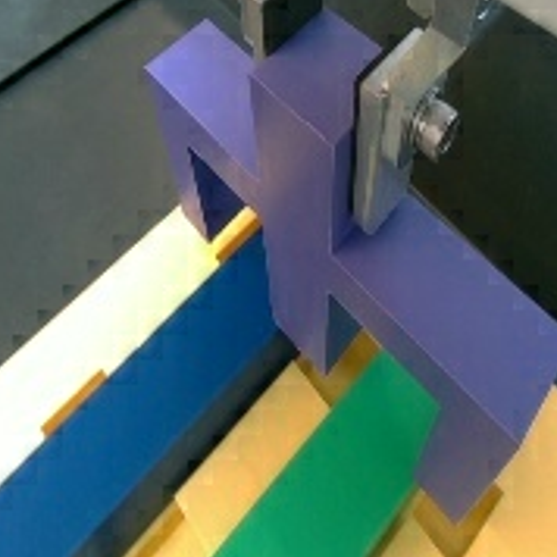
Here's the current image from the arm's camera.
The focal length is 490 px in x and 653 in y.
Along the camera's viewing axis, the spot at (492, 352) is 0.132 metres out.
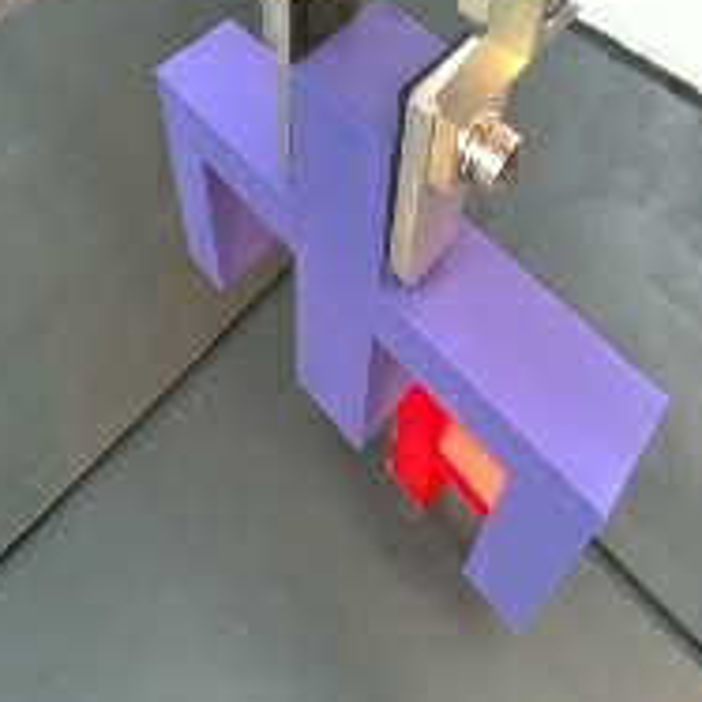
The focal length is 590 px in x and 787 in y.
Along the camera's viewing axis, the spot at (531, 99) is 0.405 metres out.
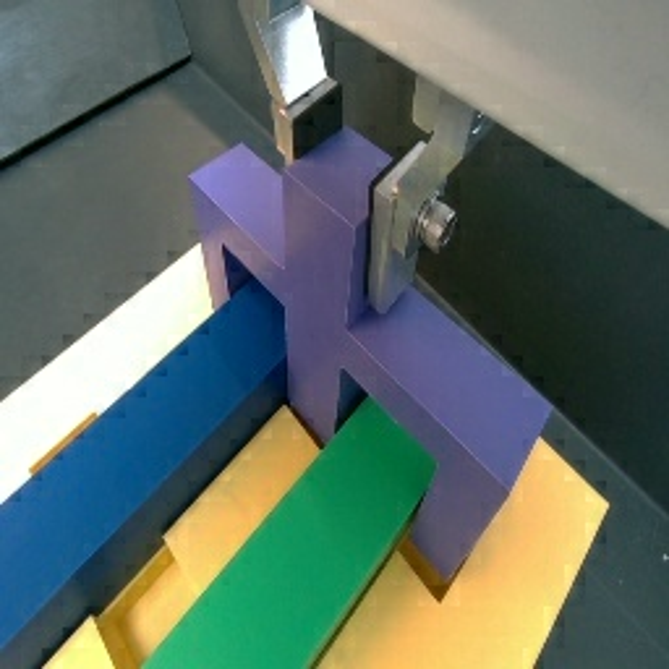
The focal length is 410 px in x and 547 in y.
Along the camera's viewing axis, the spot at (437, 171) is 0.111 metres out.
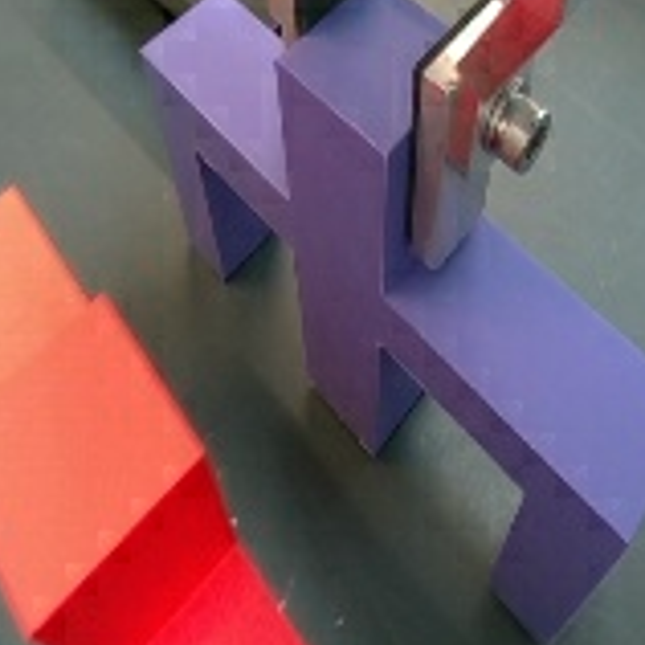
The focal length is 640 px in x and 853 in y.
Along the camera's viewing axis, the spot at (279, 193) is 0.165 metres out.
